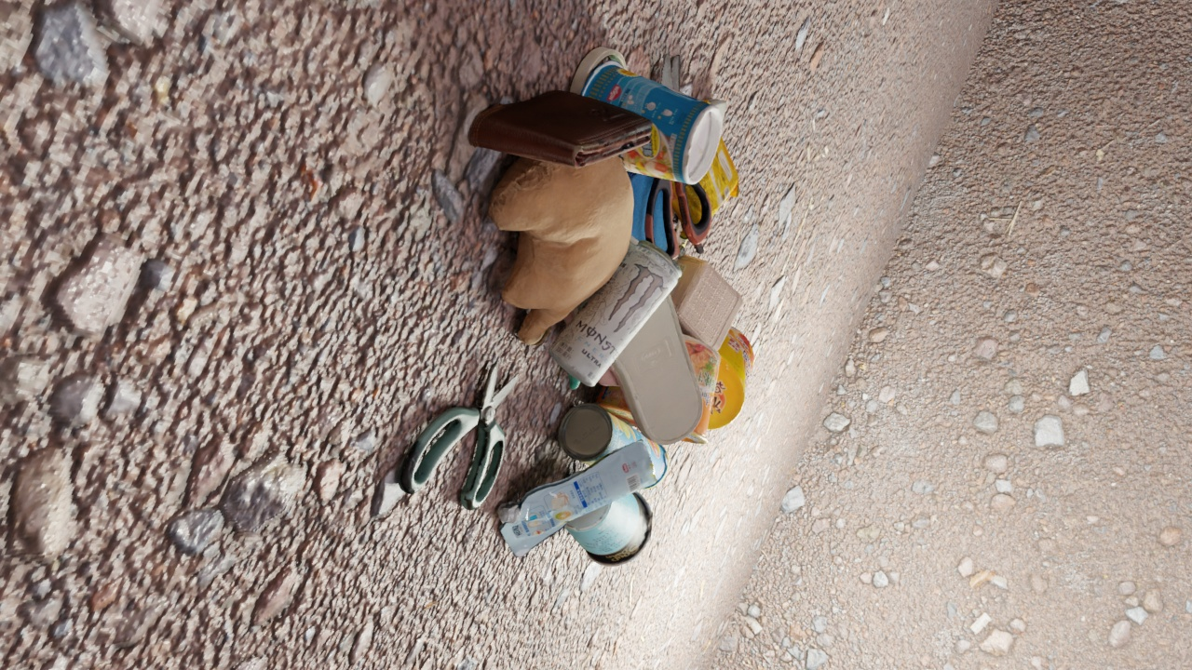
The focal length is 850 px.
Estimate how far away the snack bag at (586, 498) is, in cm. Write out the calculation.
Edges: (502, 536), (651, 455)
Physical size across the view: about 19.6 cm
Size in the image = sqrt((651 - 502)^2 + (536 - 455)^2) = 170 px
Depth = focal length * physical size / size in the image = 850 * 19.6 / 170 = 98.0 cm
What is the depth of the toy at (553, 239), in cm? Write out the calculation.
Edges: (529, 158), (529, 344)
Physical size across the view: about 17.0 cm
Size in the image = 344 - 158 = 186 px
Depth = focal length * physical size / size in the image = 850 * 17.0 / 186 = 77.7 cm
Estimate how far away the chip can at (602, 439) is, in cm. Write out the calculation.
Edges: (559, 424), (667, 459)
Physical size across the view: about 14.2 cm
Size in the image = sqrt((667 - 559)^2 + (459 - 424)^2) = 114 px
Depth = focal length * physical size / size in the image = 850 * 14.2 / 114 = 105.9 cm
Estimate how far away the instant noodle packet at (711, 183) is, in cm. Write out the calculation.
Edges: (725, 103), (676, 222)
Physical size across the view: about 14.6 cm
Size in the image = sqrt((725 - 676)^2 + (222 - 103)^2) = 129 px
Depth = focal length * physical size / size in the image = 850 * 14.6 / 129 = 96.2 cm
